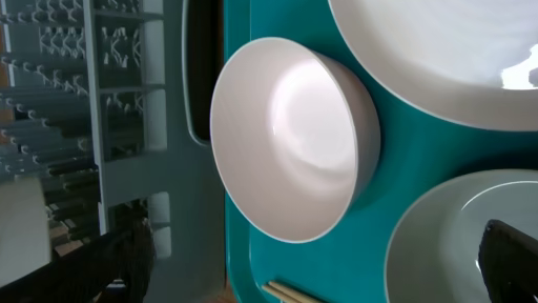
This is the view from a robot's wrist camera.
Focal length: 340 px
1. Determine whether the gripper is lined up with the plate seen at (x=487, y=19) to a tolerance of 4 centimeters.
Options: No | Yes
No
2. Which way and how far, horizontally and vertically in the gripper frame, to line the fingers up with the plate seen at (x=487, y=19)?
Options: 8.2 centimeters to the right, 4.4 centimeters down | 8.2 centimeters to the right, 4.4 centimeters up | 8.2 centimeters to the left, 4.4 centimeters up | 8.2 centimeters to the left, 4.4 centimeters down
8.2 centimeters to the right, 4.4 centimeters up
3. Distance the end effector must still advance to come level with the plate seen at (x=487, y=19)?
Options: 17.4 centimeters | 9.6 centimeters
9.6 centimeters
